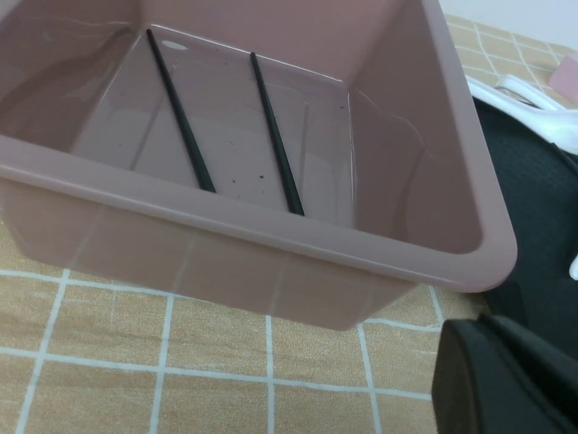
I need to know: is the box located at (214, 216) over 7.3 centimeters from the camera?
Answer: Yes
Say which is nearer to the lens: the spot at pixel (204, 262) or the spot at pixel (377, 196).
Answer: The spot at pixel (204, 262)
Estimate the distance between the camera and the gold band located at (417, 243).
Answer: Gold band not found
